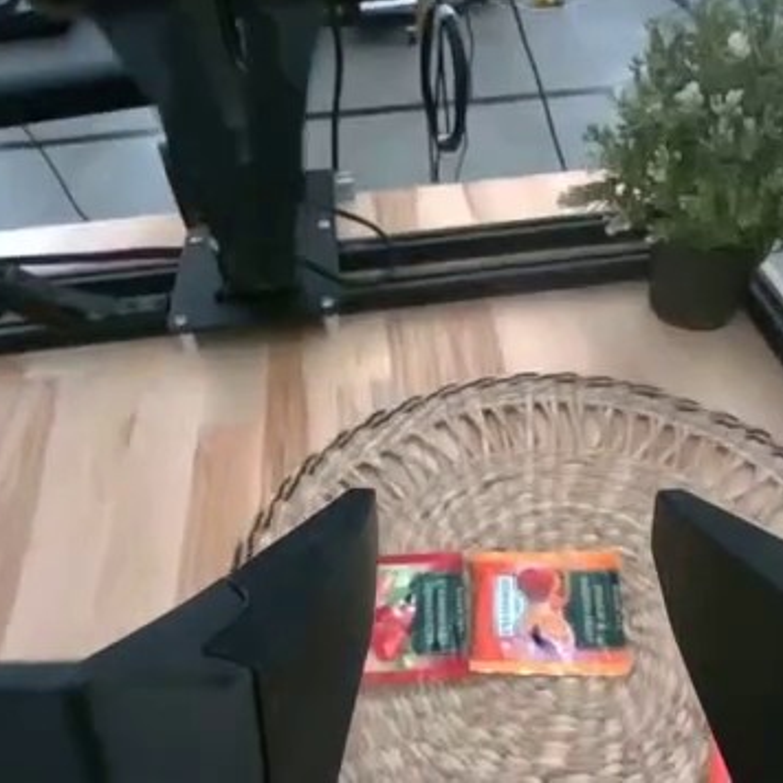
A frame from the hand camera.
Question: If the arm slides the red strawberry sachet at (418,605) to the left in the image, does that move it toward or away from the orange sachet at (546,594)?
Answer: Away from

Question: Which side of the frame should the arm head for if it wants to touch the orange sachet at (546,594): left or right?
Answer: Right

